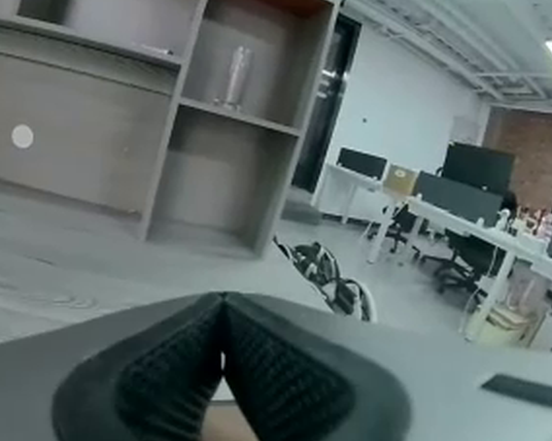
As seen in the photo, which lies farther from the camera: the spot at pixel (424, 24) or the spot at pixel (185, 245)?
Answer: the spot at pixel (424, 24)
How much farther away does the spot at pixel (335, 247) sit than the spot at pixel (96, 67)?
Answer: 107.3 inches
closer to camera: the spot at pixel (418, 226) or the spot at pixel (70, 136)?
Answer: the spot at pixel (70, 136)
